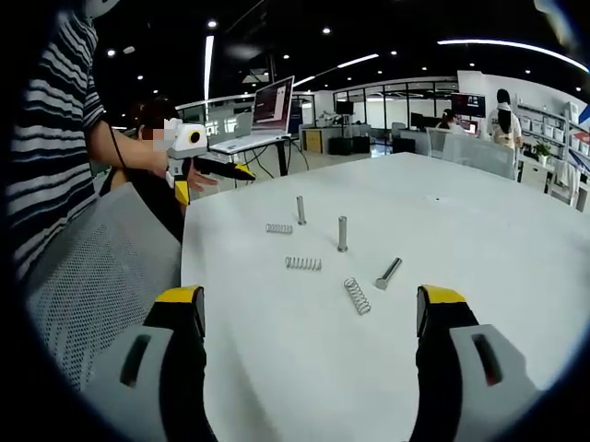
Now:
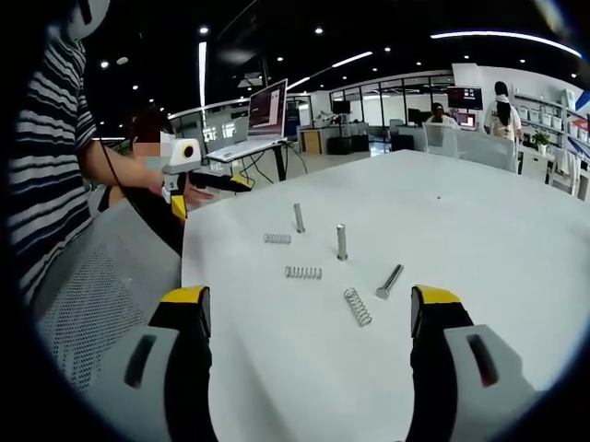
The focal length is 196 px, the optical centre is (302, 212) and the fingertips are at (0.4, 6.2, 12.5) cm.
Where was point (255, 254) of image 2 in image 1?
[256, 244]
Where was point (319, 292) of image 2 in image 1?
[318, 282]
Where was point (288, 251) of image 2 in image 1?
[289, 242]
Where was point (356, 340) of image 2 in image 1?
[354, 330]
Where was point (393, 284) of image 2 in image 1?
[392, 275]
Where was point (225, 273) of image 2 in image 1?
[224, 264]
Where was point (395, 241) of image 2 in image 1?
[394, 237]
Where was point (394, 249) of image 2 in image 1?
[392, 243]
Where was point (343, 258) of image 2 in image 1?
[343, 250]
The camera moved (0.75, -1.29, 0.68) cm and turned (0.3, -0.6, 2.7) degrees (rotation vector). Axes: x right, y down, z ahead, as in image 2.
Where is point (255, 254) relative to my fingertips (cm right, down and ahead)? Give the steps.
In image 1: (256, 244)
Lens distortion: small
With the camera's turn undone = (256, 244) rotated by (-0.3, 0.6, -2.7) degrees = (260, 247)
Shift in y = 247 − 254 = -7 px, too small to triangulate
Depth ≈ 34.5 cm
Right of the camera ≈ -8.6 cm
Down from the camera ≈ 7.7 cm
Offset = (right, down, depth) − fingertips = (-8.6, 7.7, 34.5) − (0.4, 6.2, 12.5) = (-9.0, 1.5, 22.0) cm
Between the fingers? no
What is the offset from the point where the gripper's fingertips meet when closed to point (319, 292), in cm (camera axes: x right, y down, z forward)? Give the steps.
In image 1: (318, 282)
Lens distortion: too large to triangulate
Depth ≈ 24.6 cm
Right of the camera ≈ 2.2 cm
Down from the camera ≈ 10.7 cm
Offset = (right, down, depth) − fingertips = (2.2, 10.7, 24.6) − (0.4, 6.2, 12.5) = (1.8, 4.5, 12.1) cm
Between the fingers? no
